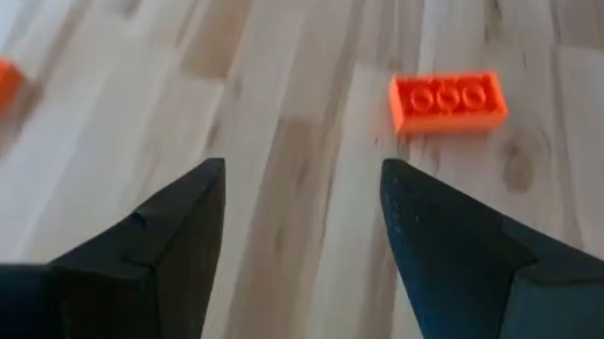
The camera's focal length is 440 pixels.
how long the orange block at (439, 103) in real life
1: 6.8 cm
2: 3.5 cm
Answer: 1
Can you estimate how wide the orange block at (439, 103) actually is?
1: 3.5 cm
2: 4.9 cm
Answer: 1
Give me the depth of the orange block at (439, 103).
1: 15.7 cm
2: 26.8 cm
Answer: 2
